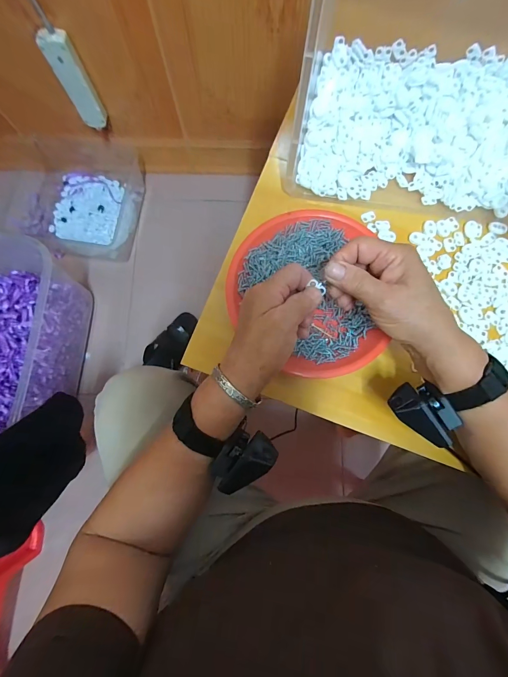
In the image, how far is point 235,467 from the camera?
0.273 metres

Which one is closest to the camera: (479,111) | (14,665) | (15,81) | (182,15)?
(14,665)

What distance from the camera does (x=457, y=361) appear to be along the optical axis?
260mm

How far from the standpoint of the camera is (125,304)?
36.00 inches

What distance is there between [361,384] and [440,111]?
0.342m

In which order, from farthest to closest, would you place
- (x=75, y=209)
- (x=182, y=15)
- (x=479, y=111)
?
(x=75, y=209), (x=182, y=15), (x=479, y=111)

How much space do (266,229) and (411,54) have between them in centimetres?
26.1

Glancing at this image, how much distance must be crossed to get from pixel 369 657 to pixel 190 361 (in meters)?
0.280

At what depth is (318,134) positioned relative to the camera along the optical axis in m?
0.383

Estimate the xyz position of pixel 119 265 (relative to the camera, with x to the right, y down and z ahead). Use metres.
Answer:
(-0.401, -0.217, 0.924)

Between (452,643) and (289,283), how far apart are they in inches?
10.12

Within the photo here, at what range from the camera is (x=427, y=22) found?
0.447m

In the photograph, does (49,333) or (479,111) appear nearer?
(479,111)

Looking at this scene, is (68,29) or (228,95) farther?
(228,95)

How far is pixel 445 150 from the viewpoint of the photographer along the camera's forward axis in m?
0.379

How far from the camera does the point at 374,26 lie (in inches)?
18.45

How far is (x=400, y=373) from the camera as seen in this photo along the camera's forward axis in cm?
35.8

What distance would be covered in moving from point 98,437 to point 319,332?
0.290m

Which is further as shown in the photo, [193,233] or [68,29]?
[193,233]

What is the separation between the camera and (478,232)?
0.390 meters

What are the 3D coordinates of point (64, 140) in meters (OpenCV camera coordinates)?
(-0.539, -0.564, 0.883)

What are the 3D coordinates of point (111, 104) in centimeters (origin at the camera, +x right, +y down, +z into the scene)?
(-34.7, -57.1, 75.9)

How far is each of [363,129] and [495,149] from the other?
156mm
